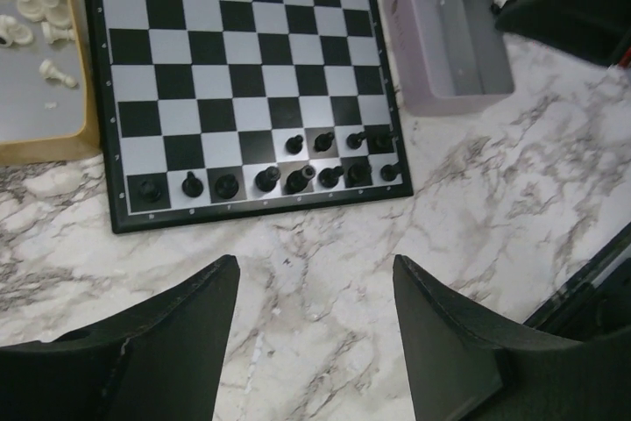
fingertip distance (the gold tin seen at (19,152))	26 cm.
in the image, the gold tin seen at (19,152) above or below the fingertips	Above.
